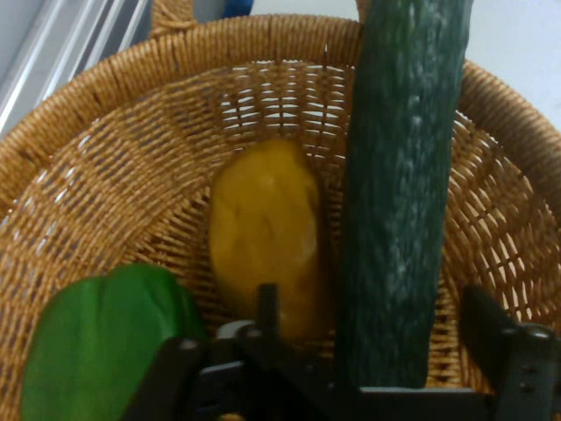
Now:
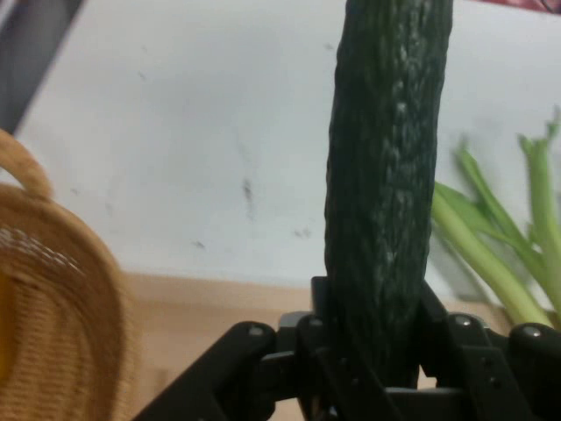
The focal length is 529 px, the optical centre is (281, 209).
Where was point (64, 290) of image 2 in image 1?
hidden
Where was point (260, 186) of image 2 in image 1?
out of view
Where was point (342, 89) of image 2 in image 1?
moved
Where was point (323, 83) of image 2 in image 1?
out of view
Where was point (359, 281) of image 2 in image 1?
moved
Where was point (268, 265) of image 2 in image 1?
out of view
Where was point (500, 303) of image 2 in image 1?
out of view
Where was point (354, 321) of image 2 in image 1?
moved
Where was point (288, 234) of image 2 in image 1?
out of view
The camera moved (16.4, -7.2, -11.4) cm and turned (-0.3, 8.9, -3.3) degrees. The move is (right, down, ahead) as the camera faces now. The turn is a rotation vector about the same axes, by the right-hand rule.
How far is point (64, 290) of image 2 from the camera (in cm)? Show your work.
In image 1: hidden, so can't triangulate
Depth ≈ 37.0 cm
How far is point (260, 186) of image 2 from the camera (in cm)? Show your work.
In image 1: out of view, so can't triangulate
Depth ≈ 45.2 cm
